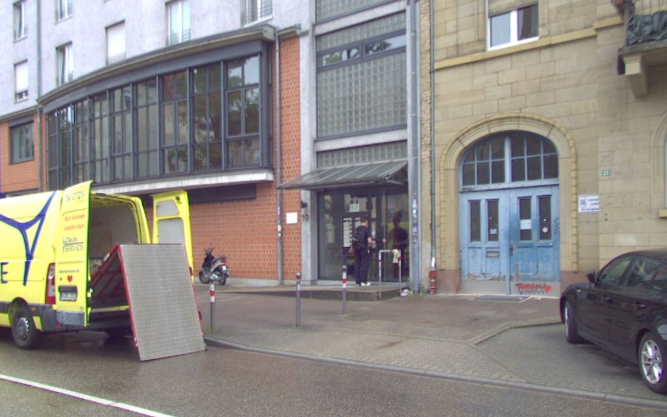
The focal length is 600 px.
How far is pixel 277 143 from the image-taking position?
1759 centimetres

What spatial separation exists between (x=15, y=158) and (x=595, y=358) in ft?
88.9

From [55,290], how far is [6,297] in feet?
4.09

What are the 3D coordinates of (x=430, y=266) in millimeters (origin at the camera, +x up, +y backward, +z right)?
(-1384, -14905, 2338)

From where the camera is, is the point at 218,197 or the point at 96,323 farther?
the point at 218,197

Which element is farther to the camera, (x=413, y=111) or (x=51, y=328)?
(x=413, y=111)

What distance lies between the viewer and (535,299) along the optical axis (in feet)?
43.5

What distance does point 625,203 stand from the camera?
1225cm

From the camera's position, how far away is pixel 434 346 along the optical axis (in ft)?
29.0

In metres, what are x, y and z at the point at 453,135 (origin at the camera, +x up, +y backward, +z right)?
(1.66, -14.70, 2.80)

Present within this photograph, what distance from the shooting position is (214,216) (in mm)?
19174

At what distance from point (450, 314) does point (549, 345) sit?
9.73 feet

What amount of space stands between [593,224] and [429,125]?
4.35m

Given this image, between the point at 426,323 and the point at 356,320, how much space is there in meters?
1.34

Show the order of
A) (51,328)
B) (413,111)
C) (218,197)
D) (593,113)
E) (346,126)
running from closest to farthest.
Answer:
1. (51,328)
2. (593,113)
3. (413,111)
4. (346,126)
5. (218,197)

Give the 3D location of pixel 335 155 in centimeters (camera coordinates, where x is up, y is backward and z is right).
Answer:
(144, -1704, 1)

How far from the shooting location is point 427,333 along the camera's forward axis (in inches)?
389

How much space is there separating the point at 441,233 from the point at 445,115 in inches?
108

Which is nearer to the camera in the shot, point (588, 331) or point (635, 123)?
point (588, 331)

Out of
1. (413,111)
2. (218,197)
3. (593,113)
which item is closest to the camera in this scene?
(593,113)

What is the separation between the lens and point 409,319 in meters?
11.2

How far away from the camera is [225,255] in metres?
18.8

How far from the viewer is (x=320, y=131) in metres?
17.3
